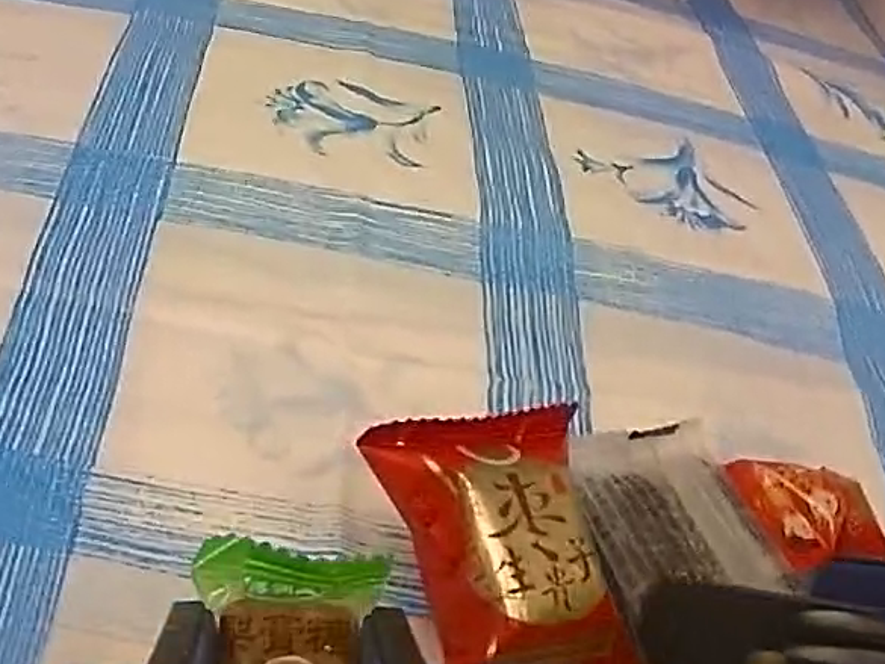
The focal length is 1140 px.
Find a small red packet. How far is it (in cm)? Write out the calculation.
Position in the image: (478, 487)
Edge pixels: (426, 594), (594, 550)
Size in pixels = √((594 − 426)² + (594 − 550)²) = 174 px
Physical size ≈ 3.4 cm
Depth = focal length × physical size ÷ size in pixels = 1140 × 3.4 ÷ 174 = 22.3 cm
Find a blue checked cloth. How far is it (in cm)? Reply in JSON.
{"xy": [41, 263], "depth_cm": 28.2}
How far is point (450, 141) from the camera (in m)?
0.355
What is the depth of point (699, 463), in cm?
25.2
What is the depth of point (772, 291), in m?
0.333
